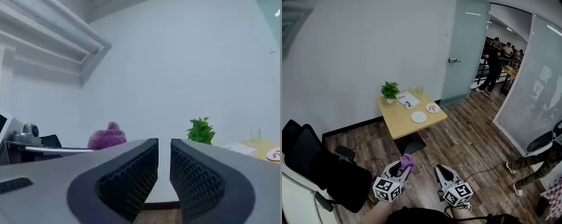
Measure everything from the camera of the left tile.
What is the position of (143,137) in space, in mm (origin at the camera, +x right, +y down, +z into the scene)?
(38, 271, 1595)

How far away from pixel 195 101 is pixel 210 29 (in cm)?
81.4

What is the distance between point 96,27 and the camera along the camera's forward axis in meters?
1.805

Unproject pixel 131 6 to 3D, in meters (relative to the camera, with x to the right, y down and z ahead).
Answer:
(-0.167, -1.379, 1.600)

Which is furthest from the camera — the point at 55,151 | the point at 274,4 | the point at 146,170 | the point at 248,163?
the point at 274,4

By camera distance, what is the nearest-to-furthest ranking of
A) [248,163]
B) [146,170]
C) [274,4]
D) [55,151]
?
1. [248,163]
2. [146,170]
3. [55,151]
4. [274,4]

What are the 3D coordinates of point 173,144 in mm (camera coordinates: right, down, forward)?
(24, 24, 107)

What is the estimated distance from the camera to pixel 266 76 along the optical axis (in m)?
1.092

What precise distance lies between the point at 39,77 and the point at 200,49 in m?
1.727

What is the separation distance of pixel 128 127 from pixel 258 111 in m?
1.370

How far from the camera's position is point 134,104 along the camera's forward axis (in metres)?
1.620

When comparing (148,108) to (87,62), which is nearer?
(148,108)

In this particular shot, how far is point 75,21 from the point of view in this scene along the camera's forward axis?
113.9cm

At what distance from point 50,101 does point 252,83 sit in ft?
6.931

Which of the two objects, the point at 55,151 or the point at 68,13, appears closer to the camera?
the point at 55,151

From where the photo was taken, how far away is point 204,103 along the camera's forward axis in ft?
4.423

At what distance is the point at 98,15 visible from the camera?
6.360 ft

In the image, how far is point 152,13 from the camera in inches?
58.75

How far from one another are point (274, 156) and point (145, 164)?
854 millimetres

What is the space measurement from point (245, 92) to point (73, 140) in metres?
1.934

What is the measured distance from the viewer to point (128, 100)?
1644mm

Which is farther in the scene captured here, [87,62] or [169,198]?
[87,62]

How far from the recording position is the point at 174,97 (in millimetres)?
1453
